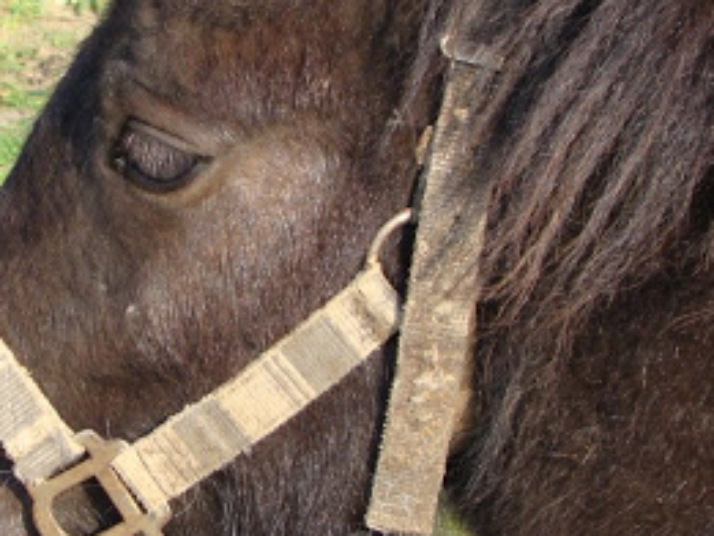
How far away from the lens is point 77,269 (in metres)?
1.95

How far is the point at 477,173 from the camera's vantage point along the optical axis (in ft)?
5.86

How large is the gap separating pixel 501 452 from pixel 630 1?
1.54ft

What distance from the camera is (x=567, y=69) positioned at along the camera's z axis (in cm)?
173

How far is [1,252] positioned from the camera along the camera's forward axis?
2.02m

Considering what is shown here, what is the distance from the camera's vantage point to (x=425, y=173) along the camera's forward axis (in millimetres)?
1805

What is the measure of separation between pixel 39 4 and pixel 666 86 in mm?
5580

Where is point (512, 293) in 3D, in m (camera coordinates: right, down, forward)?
(0.15, 0.02, 1.81)

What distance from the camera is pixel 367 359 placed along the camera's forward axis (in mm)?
1869

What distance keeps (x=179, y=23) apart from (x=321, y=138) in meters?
0.20

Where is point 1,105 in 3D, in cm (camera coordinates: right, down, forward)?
(-121, -55, 624)

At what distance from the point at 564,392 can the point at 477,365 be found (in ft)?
0.31

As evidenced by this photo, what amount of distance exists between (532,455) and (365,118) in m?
0.37

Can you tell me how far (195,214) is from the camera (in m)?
1.88

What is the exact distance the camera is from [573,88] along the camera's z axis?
174 centimetres

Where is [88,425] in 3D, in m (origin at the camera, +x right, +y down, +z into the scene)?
(-0.29, 0.17, 1.98)

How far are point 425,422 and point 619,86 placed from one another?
1.24 ft

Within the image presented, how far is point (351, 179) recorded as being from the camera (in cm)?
185
